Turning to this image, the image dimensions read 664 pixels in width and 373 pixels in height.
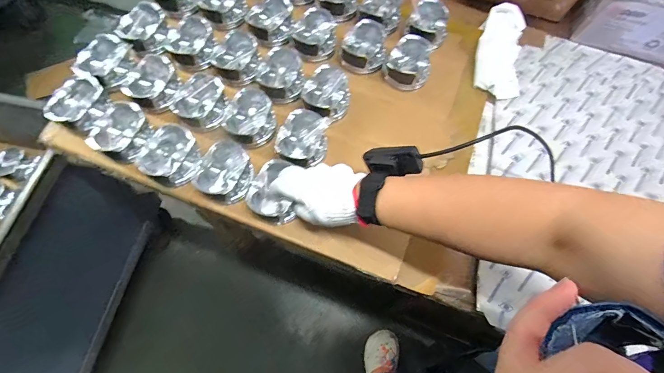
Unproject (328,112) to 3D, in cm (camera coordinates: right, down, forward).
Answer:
(-0.6, -11.4, 52.6)

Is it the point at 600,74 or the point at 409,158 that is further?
the point at 600,74

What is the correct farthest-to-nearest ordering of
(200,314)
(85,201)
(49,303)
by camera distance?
(200,314), (85,201), (49,303)

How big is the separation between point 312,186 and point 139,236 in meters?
0.907

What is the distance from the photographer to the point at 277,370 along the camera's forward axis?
4.093 feet

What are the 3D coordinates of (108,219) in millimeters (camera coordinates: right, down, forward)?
(-657, 97, 1005)

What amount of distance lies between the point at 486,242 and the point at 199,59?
0.527 m

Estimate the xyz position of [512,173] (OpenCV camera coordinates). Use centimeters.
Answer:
(28.4, -2.1, 53.8)

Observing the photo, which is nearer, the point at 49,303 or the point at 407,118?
the point at 407,118

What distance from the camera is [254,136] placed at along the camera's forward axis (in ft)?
1.700

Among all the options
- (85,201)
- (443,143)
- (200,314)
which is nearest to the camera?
(443,143)

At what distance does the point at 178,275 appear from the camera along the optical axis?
3.947ft

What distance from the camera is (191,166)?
0.493 meters

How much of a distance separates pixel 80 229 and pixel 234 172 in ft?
2.334

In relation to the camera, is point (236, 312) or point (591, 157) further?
point (236, 312)

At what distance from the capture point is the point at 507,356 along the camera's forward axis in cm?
15.5

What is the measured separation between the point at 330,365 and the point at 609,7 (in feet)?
4.099

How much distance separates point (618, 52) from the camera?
0.650m

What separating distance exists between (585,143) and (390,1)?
41.3cm

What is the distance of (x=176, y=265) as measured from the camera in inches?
47.14

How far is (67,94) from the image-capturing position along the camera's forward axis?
521 mm

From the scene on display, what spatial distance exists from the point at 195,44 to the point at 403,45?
13.76 inches

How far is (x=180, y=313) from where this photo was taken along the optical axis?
1205mm
